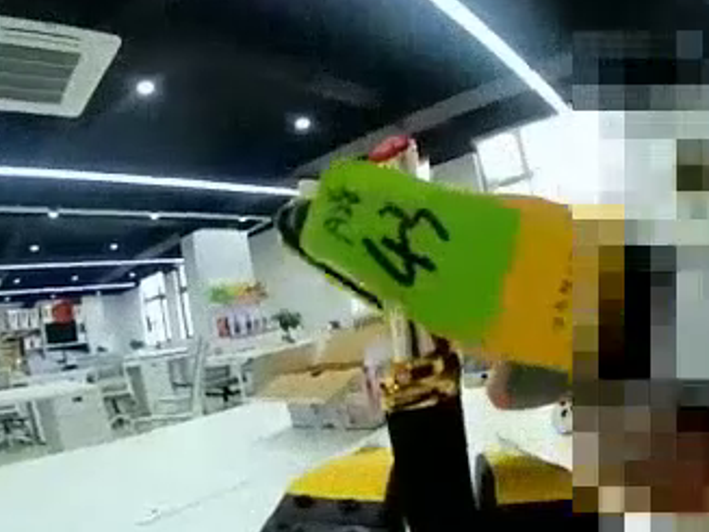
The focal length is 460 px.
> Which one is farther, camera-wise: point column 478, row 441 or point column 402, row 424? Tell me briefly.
Point column 478, row 441, by depth.
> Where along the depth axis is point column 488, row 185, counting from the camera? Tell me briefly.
Looks like 5.19 m.
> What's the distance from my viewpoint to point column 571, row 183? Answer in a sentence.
I'd say 4.49 m.
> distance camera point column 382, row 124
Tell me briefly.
4.95 m from the camera.
